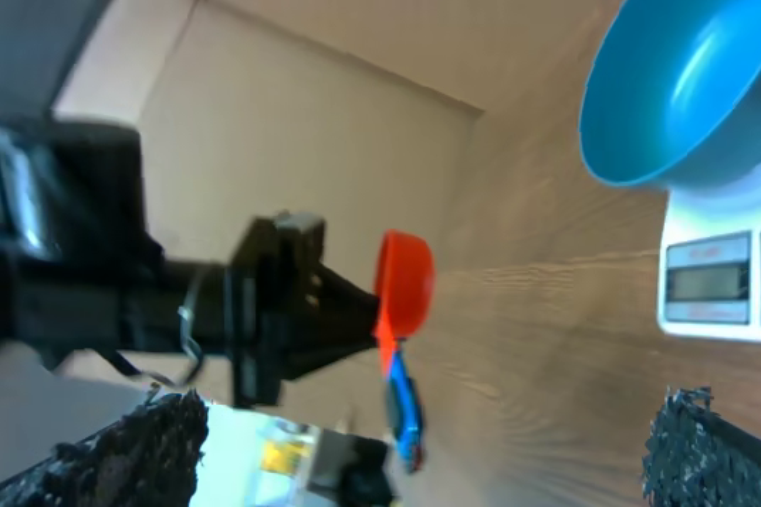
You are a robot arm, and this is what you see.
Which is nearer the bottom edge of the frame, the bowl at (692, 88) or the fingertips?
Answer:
The fingertips are nearer the bottom of the frame than the bowl at (692, 88).
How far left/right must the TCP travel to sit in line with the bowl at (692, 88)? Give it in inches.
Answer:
7.1 in right.
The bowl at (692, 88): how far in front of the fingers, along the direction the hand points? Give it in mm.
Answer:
272 mm along the approach axis.
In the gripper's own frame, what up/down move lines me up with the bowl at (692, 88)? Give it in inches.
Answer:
It's 1.6 in up.
